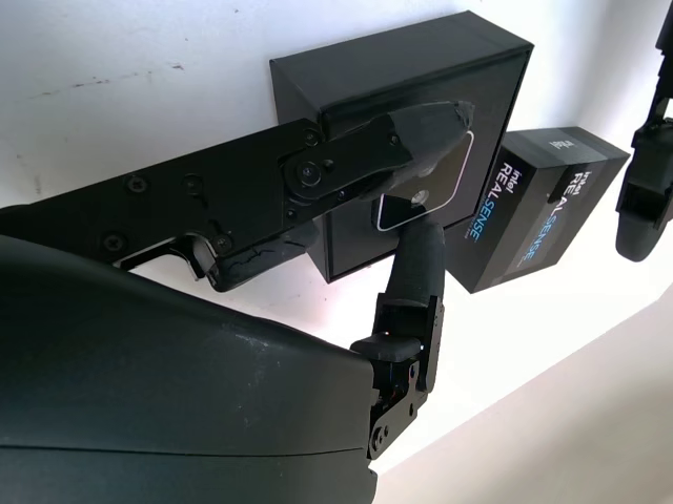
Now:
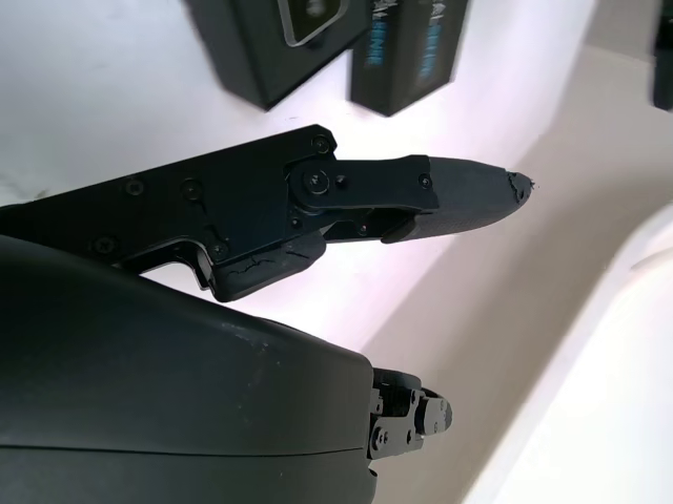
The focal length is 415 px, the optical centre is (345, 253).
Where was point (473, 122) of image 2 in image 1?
[570, 290]
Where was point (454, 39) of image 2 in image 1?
[574, 228]
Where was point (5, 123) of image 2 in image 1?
hidden
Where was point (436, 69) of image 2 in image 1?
[541, 254]
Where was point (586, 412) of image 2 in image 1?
out of view
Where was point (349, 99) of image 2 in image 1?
hidden
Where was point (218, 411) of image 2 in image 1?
on the gripper
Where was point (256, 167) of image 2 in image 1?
on the gripper
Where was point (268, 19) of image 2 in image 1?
[359, 203]
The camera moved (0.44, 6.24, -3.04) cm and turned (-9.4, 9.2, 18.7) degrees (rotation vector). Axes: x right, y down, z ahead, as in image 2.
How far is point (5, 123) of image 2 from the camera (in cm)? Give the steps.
Match in image 1: hidden, so can't triangulate
Depth ~ 16.3 cm
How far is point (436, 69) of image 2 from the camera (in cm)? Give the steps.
Match in image 1: (541, 254)
Lens distortion: small
Corrected for the turn = (541, 254) rotated by (9.4, -9.2, -18.7) degrees = (449, 138)
Shift in y = 138 - 69 = 69 px
Pixels from centre = 138 - 253 = -115 px
Depth = (focal length * move down - pixels from centre * move ahead) / shift = (415 * 6.24 - (-115) * (-3.04)) / 69 = (2589.6 - 349.6) / 69 = 2240 / 69 = 32.5 cm
